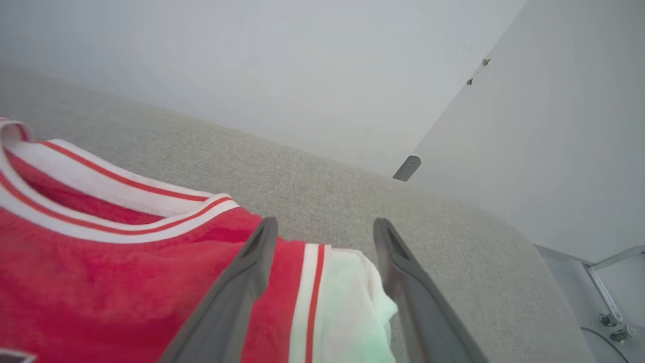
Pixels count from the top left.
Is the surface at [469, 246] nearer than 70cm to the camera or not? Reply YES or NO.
YES

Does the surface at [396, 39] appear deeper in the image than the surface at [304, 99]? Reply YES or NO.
NO

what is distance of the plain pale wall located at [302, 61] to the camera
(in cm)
37.5cm

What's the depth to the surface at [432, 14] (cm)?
32.9cm

